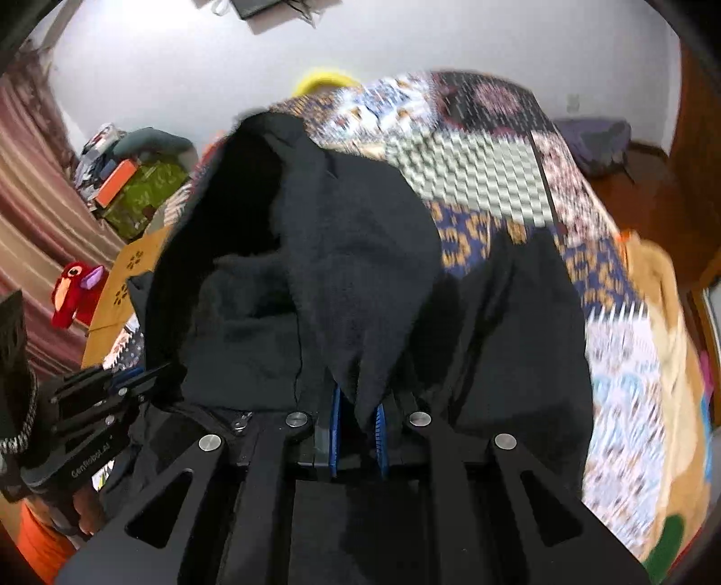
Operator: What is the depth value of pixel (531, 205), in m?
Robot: Its depth is about 0.286 metres.
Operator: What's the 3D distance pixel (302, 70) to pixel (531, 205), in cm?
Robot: Looks like 121.6 centimetres.
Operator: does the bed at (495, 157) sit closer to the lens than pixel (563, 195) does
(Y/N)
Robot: N
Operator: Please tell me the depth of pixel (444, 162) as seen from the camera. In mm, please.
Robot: About 352 millimetres from the camera.
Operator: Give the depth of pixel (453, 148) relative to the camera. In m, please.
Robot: I'd say 0.363 metres.
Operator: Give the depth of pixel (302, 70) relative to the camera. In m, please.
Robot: About 0.939 metres from the camera.
